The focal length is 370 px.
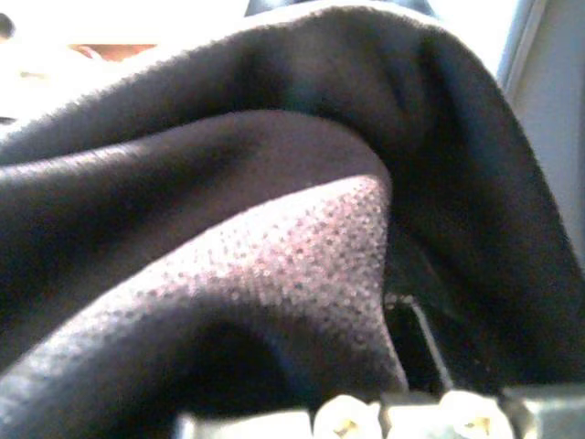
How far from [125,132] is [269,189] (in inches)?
0.98

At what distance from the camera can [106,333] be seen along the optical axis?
0.206 ft

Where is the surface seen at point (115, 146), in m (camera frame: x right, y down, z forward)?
(-0.028, -0.011, 0.058)

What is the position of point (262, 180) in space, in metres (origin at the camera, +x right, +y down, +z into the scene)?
(-0.005, -0.005, 0.059)

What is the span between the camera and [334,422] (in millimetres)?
60

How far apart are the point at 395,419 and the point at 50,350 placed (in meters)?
0.060

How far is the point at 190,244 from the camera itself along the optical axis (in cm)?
5.7

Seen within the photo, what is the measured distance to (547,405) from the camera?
6.5 centimetres

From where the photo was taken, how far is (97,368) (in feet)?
0.202

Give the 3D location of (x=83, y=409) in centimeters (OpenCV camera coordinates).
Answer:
(-3.5, 3.2, 6.1)

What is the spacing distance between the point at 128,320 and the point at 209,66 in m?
0.044

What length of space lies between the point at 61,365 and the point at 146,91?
0.048 metres

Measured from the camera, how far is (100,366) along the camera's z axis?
0.202 ft

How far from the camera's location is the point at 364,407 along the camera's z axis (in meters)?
0.063

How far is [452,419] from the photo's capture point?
6.3 centimetres

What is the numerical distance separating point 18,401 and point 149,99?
0.054 metres

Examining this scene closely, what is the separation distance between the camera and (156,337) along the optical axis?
6.2cm
